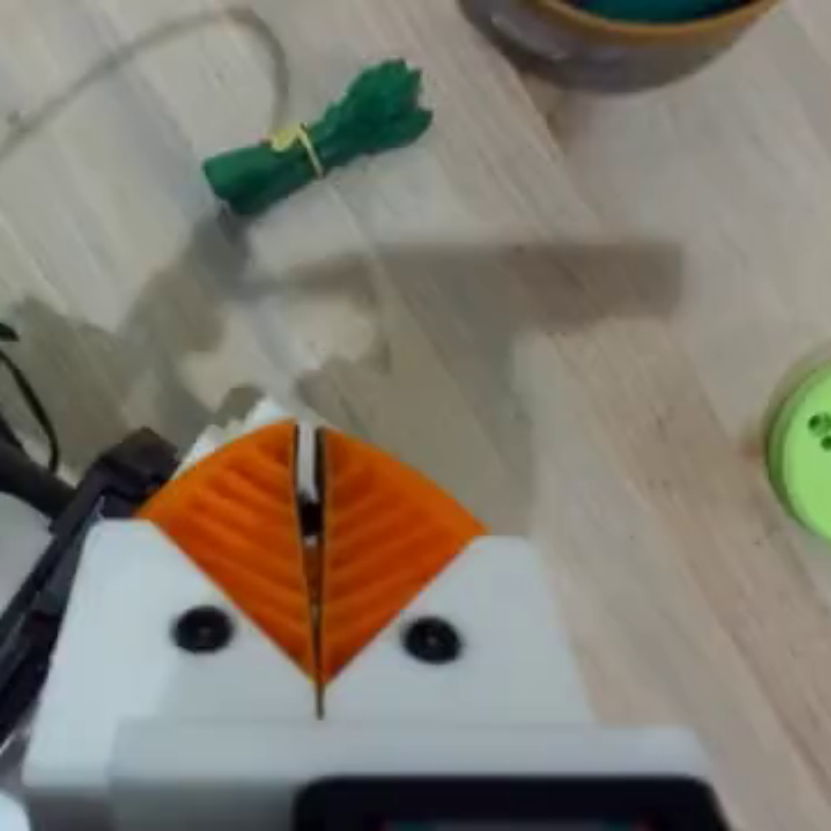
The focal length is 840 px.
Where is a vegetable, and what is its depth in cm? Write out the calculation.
Location: (324, 139)
Edge pixels: (211, 187), (421, 90)
Apparent size = √((421 − 211)² + (187 − 90)²) = 231 px
Real size ≈ 9.7 cm
Depth = focal length × real size ÷ apparent size = 840 × 9.7 ÷ 231 = 35.3 cm
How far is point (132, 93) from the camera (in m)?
0.383
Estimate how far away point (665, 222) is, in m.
0.368
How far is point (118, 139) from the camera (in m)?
0.387
